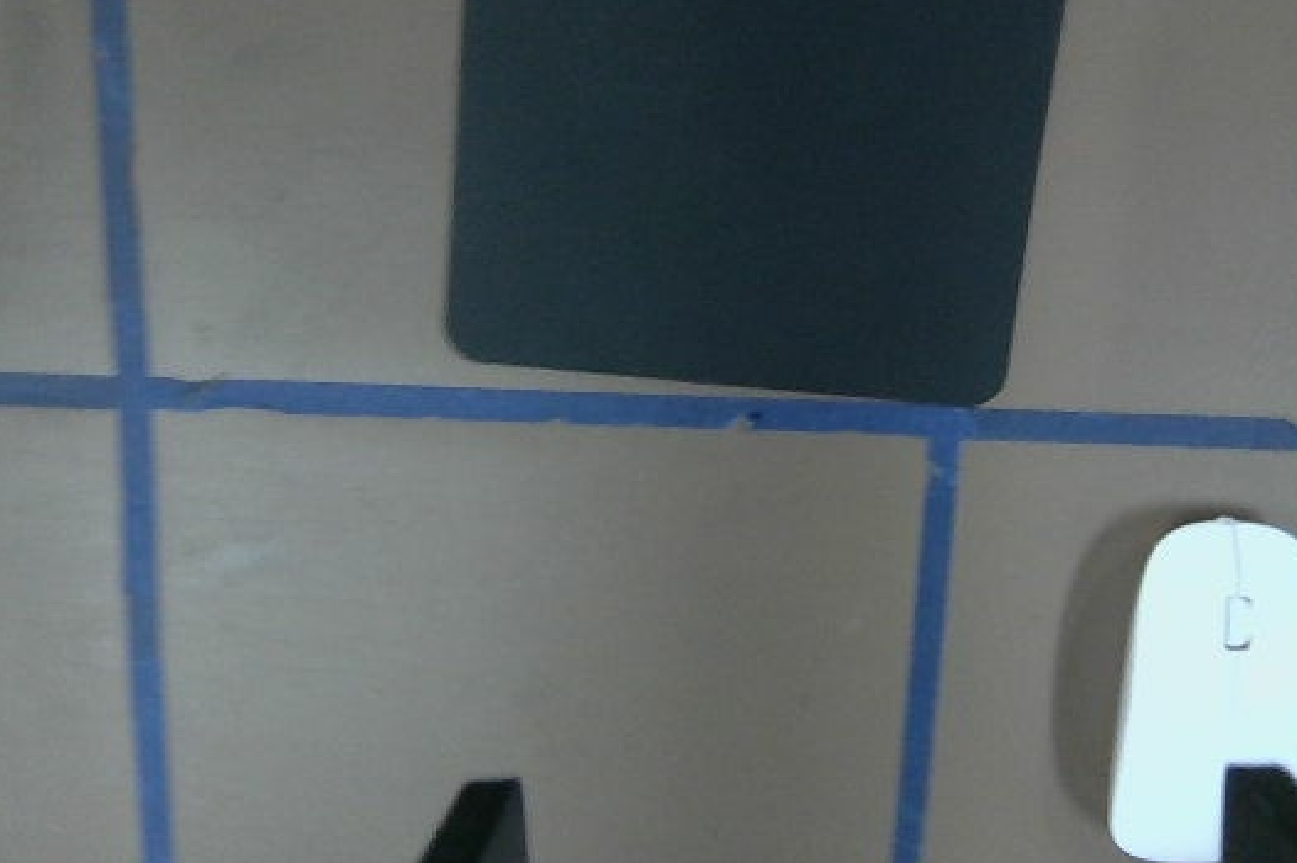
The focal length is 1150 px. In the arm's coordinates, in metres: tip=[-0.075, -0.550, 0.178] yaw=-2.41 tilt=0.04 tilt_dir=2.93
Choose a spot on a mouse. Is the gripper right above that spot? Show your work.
Mouse: pixel (1224, 676)
Spot straight below the gripper: (808, 487)
Offset right in the image ≈ 0.121 m
Offset up in the image ≈ -0.056 m
Image right, in the arm's axes = (cos(yaw), sin(yaw)) = (cos(-2.41), sin(-2.41)) = (-0.744, -0.668)
Image up, in the arm's axes = (-sin(yaw), cos(yaw)) = (0.668, -0.744)
Move = offset right × image right + offset up × image up = 0.121 × (-0.744, -0.668) + (-0.056) × (0.668, -0.744) = (-0.127, -0.039) m
Target = tip + move = (-0.075, -0.550) + (-0.127, -0.039) = (-0.202, -0.589) m
Length of the move = √((-0.127)² + (-0.039)²) = 0.133 m
Lined up (within 0.02 m)? 0.133 ≥ 0.02, so no
